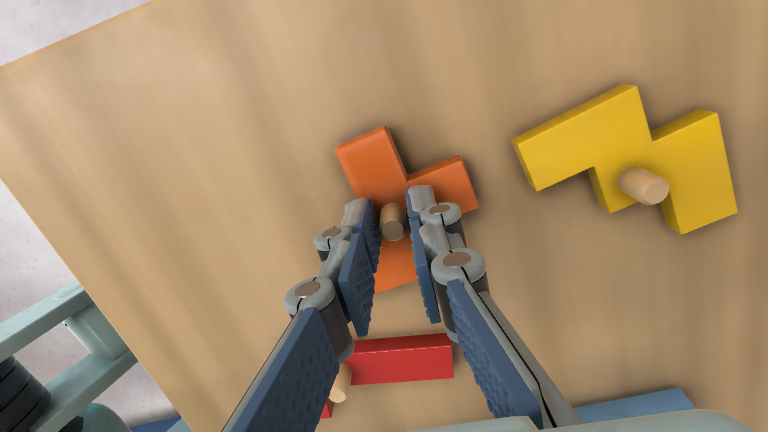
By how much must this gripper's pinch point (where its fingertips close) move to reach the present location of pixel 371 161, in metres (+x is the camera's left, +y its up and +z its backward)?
(0.010, 0.034, -0.010)

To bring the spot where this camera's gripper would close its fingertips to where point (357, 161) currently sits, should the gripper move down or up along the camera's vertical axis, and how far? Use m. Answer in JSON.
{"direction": "up", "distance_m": 0.034}

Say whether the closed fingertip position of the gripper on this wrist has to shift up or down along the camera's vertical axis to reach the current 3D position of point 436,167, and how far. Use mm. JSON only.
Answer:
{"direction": "up", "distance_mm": 31}

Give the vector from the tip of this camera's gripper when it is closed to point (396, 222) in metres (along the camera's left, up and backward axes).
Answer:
(-0.002, 0.004, -0.001)

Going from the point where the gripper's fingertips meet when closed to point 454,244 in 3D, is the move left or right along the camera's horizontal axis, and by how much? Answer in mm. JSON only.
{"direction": "right", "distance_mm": 21}

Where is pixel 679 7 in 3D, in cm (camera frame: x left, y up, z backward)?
(-12.7, 9.0, -16.1)

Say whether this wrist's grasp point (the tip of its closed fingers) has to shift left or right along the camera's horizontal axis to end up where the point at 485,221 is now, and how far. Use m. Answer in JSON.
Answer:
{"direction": "right", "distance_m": 0.051}

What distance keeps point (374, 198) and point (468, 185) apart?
0.154 ft

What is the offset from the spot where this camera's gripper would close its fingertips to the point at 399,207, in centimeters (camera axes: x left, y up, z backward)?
(-0.4, 1.1, -1.4)

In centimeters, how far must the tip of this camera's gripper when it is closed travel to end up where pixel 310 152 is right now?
6.2

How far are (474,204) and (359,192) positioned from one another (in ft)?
0.190

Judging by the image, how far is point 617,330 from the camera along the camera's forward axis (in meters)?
0.229

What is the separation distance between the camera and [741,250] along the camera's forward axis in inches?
8.06

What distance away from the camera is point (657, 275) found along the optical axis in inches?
8.37

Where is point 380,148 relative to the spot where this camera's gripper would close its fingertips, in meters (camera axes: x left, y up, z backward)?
(0.006, 0.039, -0.007)

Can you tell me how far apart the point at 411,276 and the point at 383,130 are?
0.081 m

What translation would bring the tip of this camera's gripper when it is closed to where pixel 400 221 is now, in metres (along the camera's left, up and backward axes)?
(-0.004, 0.005, -0.002)

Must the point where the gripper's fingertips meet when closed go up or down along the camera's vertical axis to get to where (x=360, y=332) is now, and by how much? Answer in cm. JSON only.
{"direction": "down", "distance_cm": 3.2}

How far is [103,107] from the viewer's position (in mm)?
186

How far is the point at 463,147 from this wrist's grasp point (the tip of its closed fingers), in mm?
58
